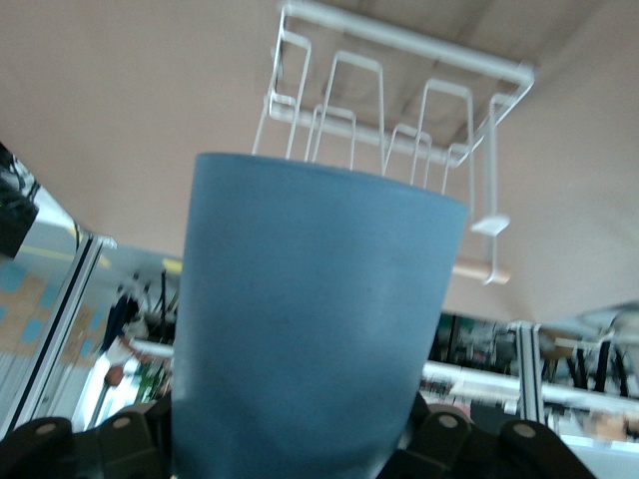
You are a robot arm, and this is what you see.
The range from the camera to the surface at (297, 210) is 79 mm.
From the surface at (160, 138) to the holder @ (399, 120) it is 318 mm.
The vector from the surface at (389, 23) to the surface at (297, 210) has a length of 306 mm.
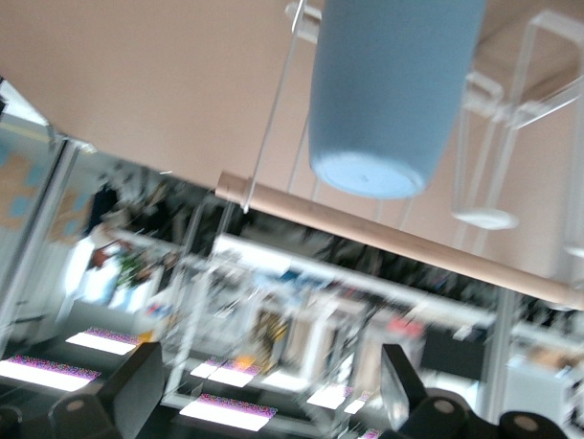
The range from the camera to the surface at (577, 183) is 259 mm.
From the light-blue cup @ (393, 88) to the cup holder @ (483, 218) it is 86 mm.
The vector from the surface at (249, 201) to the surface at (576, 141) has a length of 258 mm.
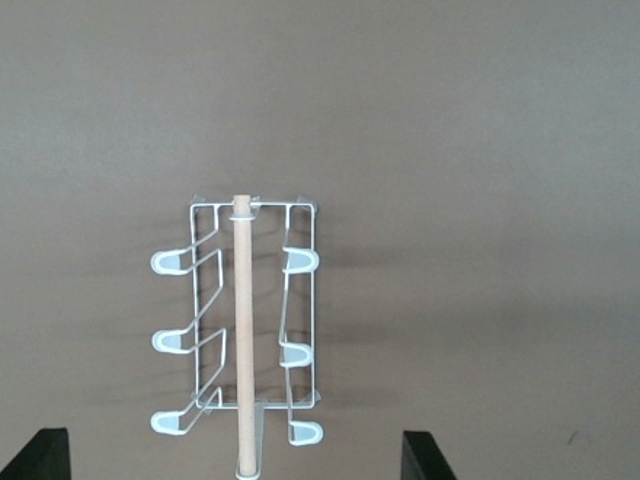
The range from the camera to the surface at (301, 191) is 612 mm.
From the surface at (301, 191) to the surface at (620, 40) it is 367 mm.
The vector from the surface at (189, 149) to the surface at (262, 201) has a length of 96 mm.
